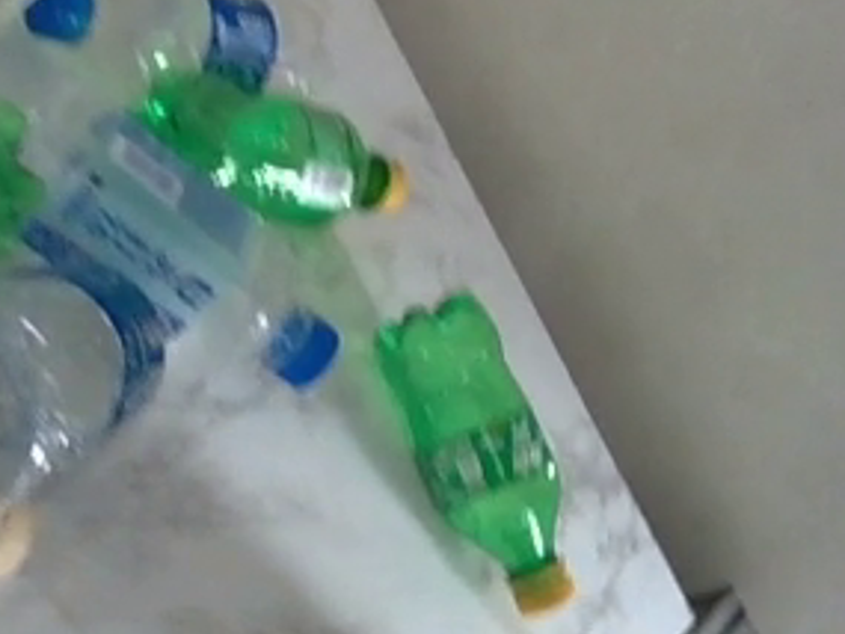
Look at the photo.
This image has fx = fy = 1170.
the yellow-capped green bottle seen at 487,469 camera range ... 0.552m
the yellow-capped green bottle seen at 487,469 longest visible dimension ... 0.159m
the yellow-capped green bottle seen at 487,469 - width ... 0.062m
